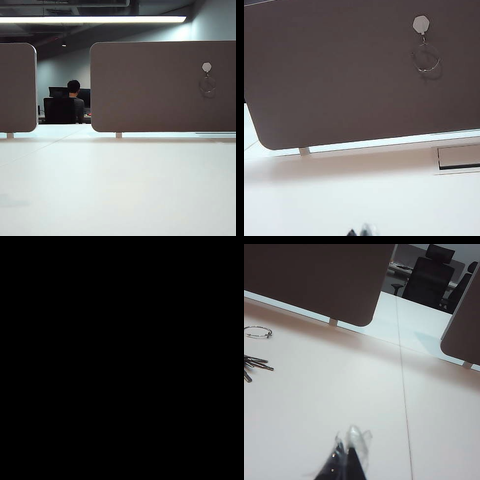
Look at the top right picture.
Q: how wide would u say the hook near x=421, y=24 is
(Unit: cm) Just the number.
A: 3.0
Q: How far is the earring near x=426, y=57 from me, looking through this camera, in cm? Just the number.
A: 57.3
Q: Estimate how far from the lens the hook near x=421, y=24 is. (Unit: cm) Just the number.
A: 55.2
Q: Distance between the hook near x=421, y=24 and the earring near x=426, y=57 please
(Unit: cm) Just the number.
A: 6.3
